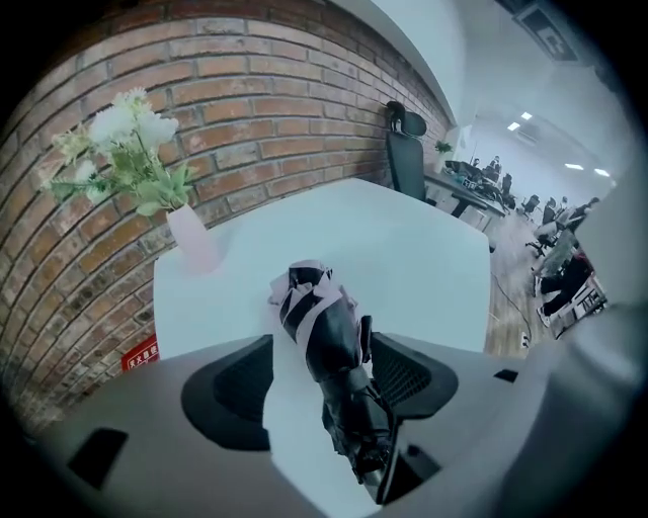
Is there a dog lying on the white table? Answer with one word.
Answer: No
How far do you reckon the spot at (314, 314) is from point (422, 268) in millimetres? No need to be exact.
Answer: roughly 252 mm
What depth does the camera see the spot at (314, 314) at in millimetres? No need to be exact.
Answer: roughly 137 mm
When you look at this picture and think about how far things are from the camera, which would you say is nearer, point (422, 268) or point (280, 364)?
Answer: point (280, 364)
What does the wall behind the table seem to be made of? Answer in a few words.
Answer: Reddish-brown bricks
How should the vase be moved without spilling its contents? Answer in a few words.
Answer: Grip it gently and keep it upright
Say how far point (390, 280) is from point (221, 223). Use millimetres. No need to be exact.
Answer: roughly 446 mm
